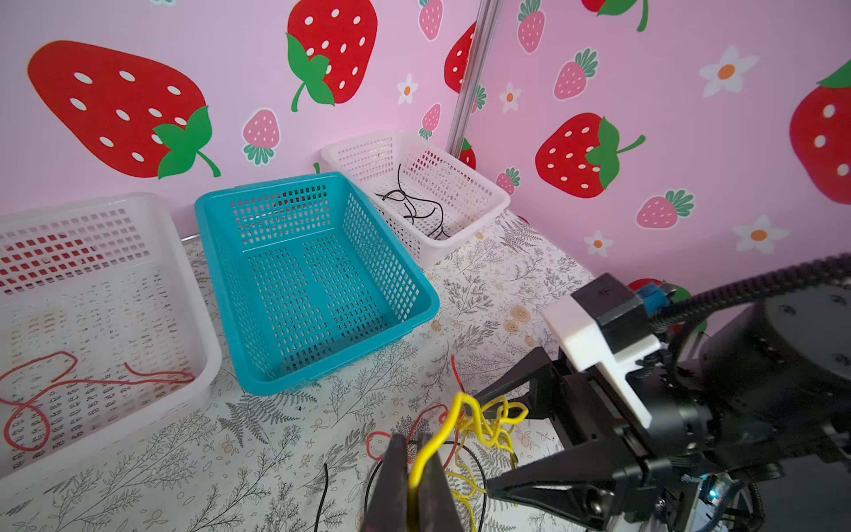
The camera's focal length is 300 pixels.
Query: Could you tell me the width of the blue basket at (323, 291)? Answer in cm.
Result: ~26.0 cm
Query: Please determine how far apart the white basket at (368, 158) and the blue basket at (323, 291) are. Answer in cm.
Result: ~35.1 cm
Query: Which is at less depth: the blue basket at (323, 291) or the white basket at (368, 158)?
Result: the blue basket
